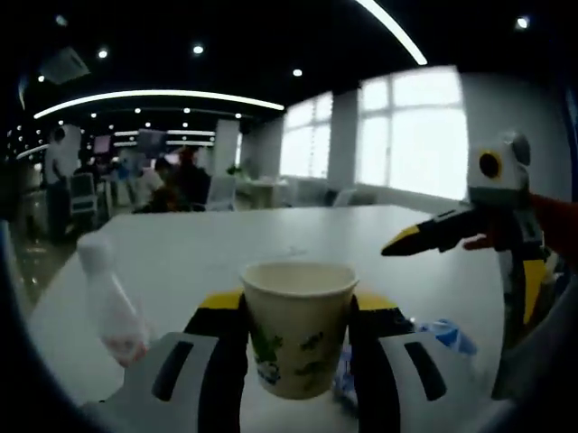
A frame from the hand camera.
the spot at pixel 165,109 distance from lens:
350.9 centimetres
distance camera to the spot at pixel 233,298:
9.3 centimetres
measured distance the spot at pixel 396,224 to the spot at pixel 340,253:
66.1 centimetres
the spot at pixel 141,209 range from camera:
178.8 centimetres
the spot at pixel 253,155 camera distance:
572.7 centimetres
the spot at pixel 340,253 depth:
56.0 centimetres
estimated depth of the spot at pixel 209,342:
5.6 centimetres
